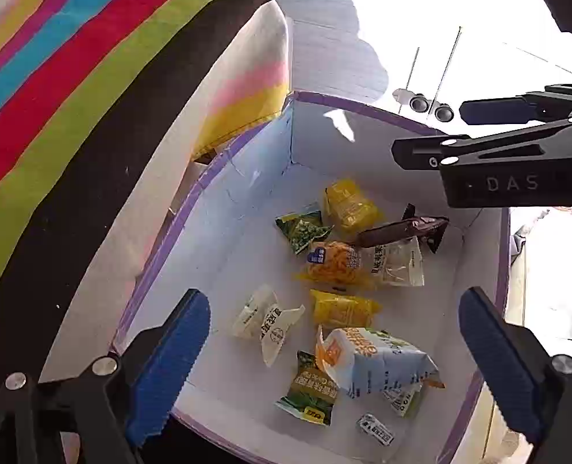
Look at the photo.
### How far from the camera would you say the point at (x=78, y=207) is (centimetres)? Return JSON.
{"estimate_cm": 15.3}

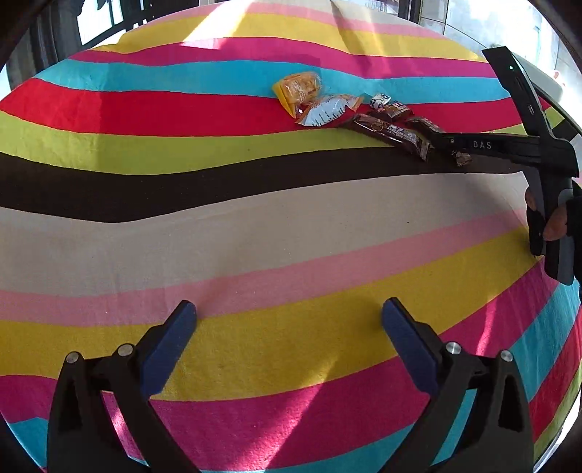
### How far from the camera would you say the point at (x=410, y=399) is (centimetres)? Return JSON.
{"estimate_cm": 8.3}

